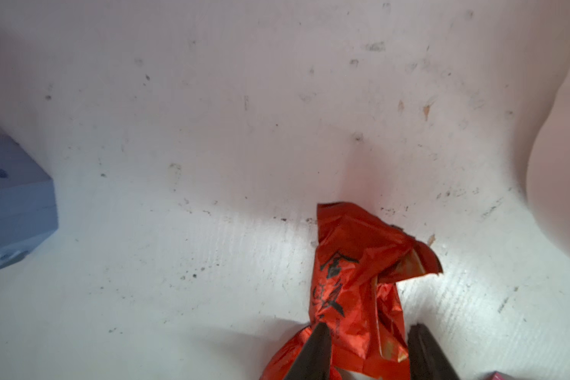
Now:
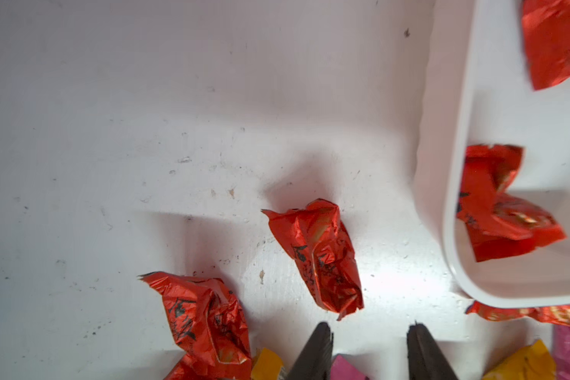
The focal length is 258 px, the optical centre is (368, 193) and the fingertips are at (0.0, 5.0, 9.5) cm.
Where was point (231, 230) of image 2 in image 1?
[409, 168]
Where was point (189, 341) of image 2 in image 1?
[336, 315]
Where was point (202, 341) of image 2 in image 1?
[353, 319]
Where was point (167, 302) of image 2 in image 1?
[323, 253]
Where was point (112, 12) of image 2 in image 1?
out of view
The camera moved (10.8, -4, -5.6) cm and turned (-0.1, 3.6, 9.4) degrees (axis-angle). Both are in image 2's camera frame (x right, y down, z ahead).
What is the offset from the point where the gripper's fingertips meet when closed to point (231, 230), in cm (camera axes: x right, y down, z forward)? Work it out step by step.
Match in image 1: (409, 168)
Lens distortion: small
Without the rotation = (409, 168) rotated by (0.1, -3.6, -9.4) degrees = (388, 163)
Parallax in x = 388 - 231 = 157 px
Pixels from centre = 388 - 368 = 20 px
Depth = (focal length * move right - pixels from centre * move ahead) / parallax = (258 * 10.8 - 20 * (-5.6)) / 157 = (2786.4 - (-112)) / 157 = 2898.4 / 157 = 18.5 cm
Right of the camera: about -9.8 cm
Down from the camera: about 2.5 cm
From the fingertips = (right, down, depth) - fingertips = (-9.8, 2.5, 18.5) - (0.0, 5.0, 9.5) = (-9.8, -2.5, 9.0) cm
Would closing now pinch that exact spot? no
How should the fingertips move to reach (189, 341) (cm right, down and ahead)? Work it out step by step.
Match in image 1: (336, 315)
Lens distortion: small
Without the rotation = (336, 315) rotated by (0.1, -3.6, -9.4) degrees = (340, 320)
Parallax in x = 340 - 189 = 151 px
Pixels from centre = 340 - 368 = -28 px
Depth = (focal length * move right - pixels from centre * move ahead) / parallax = (258 * 10.8 - (-28) * (-5.6)) / 151 = (2786.4 - 156.8) / 151 = 2629.6 / 151 = 17.4 cm
Right of the camera: about -12.1 cm
Down from the camera: about 9.4 cm
From the fingertips = (right, down, depth) - fingertips = (-12.1, 9.4, 17.4) - (0.0, 5.0, 9.5) = (-12.1, 4.4, 7.9) cm
Would closing now pinch that exact spot? no
